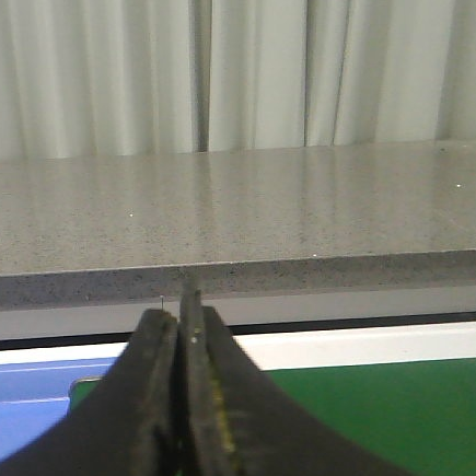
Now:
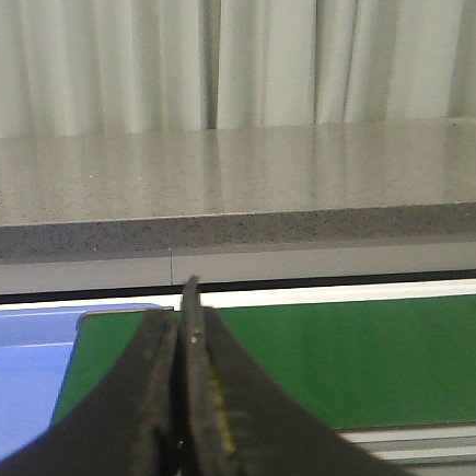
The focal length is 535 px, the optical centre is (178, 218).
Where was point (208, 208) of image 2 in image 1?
[199, 255]
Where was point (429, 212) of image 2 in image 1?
[416, 260]
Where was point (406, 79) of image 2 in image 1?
[396, 102]
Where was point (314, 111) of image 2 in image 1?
[305, 133]
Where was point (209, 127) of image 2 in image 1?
[200, 149]
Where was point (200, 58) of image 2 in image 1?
[192, 81]
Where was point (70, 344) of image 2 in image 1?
[65, 400]
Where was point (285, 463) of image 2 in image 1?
on the gripper
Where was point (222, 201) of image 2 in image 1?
[214, 246]
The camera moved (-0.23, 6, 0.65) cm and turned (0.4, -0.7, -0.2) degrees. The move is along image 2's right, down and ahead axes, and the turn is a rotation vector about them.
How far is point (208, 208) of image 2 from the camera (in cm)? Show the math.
Same point in image 1: (199, 255)
Lens distortion: small
With the camera's turn undone = (199, 255) rotated by (-0.4, 0.7, 0.2) degrees = (205, 259)
Shift in y = 259 - 208 = 51 px
Pixels from centre = 259 - 218 = 41 px
Depth = (focal length × move down - pixels from centre × move ahead) / shift = (535 × 6 - 41 × 0.65) / 51 = (3210 - 26.65) / 51 = 3183.35 / 51 = 62.4 cm
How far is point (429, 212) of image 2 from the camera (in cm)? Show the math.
Same point in image 1: (416, 260)
Lens distortion: small
With the camera's turn undone = (416, 260) rotated by (-0.4, 0.7, 0.2) degrees = (424, 265)
Shift in y = 265 - 212 = 53 px
Pixels from centre = 265 - 218 = 47 px
Depth = (focal length × move down - pixels from centre × move ahead) / shift = (535 × 6 - 47 × 0.65) / 53 = (3210 - 30.55) / 53 = 3179.45 / 53 = 60.0 cm
